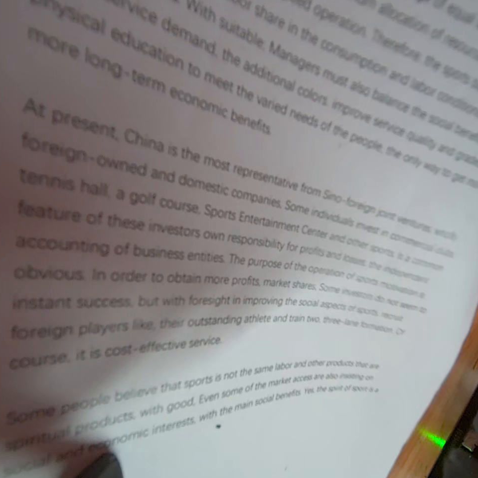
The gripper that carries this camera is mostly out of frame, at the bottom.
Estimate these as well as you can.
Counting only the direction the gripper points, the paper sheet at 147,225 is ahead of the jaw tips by 0.018 m.
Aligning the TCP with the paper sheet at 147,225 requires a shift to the left.
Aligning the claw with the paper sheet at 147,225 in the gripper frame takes 0.031 m to the left and 0.062 m up.
